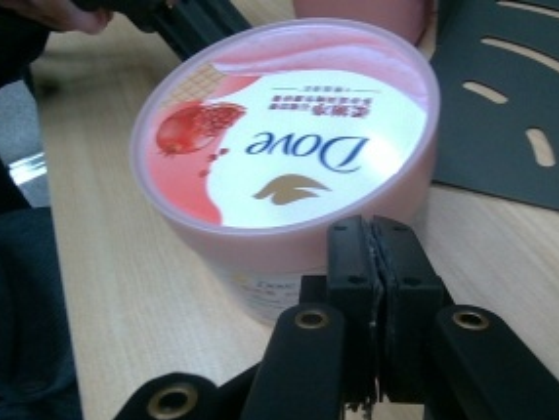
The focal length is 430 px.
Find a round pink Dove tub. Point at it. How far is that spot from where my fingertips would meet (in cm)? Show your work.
Where the fingertips would meet: pixel (357, 259), depth ≈ 11.2 cm
Round pink Dove tub: pixel (282, 133), depth ≈ 12.3 cm
Forward = object depth - fingertip depth = 12.3 - 11.2 = 1.1 cm
Right of the fingertips ≈ -2.1 cm
Down from the fingertips ≈ -3.6 cm
Straight-line distance = √(forward² + right² + down²) = √(1.1² + (-2.1)² + (-3.6)²) = 4.3 cm
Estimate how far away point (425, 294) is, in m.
0.072
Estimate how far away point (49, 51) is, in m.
0.320
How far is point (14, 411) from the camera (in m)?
0.186
